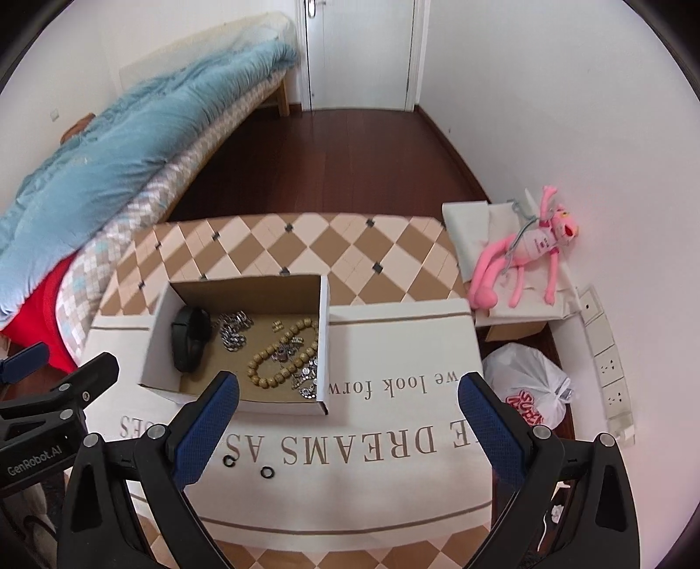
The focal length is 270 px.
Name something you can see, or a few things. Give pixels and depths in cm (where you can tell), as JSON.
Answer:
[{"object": "wooden bead bracelet", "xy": [279, 354]}, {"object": "plastic bag", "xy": [530, 384], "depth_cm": 53.9}, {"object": "open cardboard box", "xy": [325, 342], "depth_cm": 22.0}, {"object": "black band", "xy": [189, 343]}, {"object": "pink plush toy", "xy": [525, 258], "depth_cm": 65.6}, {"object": "silver chain", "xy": [234, 332]}]

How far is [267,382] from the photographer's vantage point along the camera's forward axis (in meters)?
0.27

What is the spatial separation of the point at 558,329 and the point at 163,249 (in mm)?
1032

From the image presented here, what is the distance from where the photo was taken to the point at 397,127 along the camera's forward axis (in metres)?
1.66

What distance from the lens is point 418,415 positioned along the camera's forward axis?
252 mm

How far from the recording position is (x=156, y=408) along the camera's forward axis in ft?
0.80

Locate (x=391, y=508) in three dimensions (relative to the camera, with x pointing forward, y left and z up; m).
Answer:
(0.199, -0.042, -0.203)

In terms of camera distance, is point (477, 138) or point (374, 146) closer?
point (477, 138)

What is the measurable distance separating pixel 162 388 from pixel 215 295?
0.12 metres

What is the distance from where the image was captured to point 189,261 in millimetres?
364

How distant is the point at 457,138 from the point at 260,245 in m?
1.45

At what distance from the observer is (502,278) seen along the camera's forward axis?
0.67 metres

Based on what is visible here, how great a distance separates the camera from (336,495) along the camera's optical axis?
208 mm

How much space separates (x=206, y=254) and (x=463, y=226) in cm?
71.2

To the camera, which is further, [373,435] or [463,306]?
[463,306]

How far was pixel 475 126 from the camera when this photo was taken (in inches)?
40.78

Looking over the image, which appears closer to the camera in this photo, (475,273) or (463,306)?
(463,306)

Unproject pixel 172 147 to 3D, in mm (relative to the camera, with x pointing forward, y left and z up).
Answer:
(497, 442, 379)
